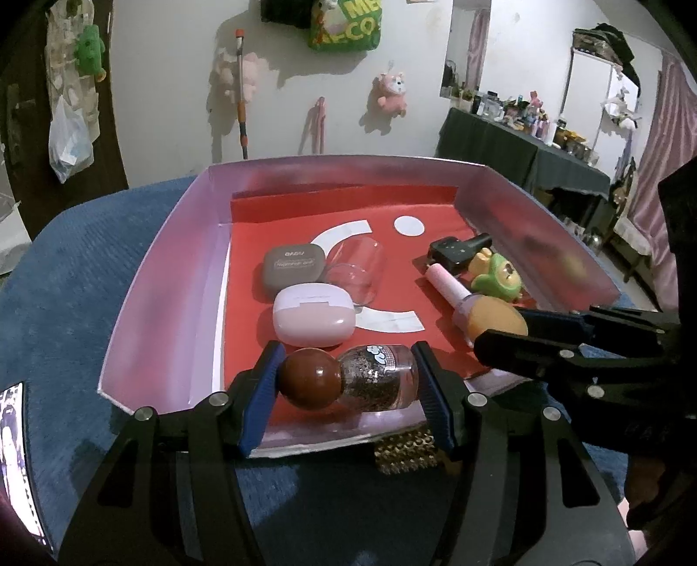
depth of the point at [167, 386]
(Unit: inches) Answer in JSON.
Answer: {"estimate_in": 4.4}
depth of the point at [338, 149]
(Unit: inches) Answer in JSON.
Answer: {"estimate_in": 52.8}
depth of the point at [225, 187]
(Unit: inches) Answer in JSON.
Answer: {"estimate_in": 9.2}
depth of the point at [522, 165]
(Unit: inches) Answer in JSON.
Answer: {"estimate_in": 37.1}
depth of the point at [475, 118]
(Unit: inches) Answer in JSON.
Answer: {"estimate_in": 44.9}
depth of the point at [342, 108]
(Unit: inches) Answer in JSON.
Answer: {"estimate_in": 46.4}
